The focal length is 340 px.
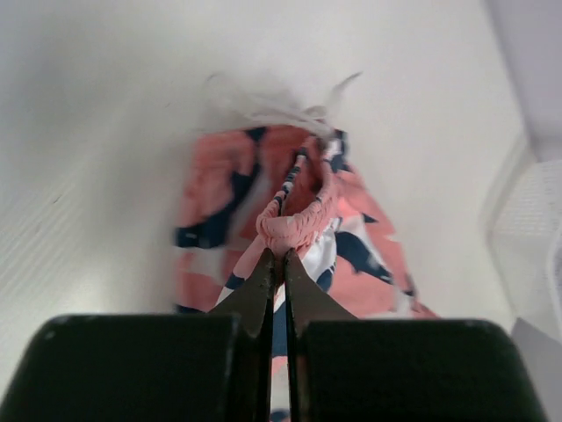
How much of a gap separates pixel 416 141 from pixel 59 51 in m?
0.369

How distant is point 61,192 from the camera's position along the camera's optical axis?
0.215m

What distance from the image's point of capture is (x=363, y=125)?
36.3cm

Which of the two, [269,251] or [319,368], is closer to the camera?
[319,368]

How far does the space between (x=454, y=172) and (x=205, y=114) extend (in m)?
0.378

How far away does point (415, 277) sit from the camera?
18.46 inches

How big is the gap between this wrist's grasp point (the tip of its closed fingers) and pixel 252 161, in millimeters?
117

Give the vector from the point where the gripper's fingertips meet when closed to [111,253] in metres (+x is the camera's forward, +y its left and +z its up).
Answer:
(0.089, 0.115, -0.010)

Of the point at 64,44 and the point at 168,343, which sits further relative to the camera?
the point at 64,44

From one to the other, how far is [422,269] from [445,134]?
7.24 inches

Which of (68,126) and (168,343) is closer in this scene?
(168,343)

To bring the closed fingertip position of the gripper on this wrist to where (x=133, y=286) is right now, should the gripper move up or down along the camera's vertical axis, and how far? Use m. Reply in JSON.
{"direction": "down", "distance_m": 0.035}

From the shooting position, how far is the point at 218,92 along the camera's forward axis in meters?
0.265

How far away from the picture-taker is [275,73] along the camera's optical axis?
0.956ft

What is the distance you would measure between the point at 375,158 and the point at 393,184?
47mm

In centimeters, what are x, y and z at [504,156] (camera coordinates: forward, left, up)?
(57.7, -37.4, 9.5)

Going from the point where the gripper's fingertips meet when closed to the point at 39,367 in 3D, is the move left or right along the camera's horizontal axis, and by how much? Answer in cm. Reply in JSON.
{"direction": "left", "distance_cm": 2.1}

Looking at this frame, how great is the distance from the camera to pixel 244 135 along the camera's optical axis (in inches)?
10.17

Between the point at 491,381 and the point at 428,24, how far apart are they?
1.522 feet

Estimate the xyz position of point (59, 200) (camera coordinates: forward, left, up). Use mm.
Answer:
(215, 139, 8)

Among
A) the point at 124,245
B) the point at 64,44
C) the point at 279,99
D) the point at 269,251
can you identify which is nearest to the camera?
the point at 269,251

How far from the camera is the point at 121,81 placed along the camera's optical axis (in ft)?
0.738

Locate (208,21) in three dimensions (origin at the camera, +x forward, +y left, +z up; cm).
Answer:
(25.1, 5.4, 14.0)

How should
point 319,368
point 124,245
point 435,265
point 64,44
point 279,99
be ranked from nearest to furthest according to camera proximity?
point 319,368 → point 64,44 → point 124,245 → point 279,99 → point 435,265

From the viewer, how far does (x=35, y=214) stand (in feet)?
0.688

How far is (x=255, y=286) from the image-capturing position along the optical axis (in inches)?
4.00

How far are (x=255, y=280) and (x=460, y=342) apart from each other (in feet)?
0.253
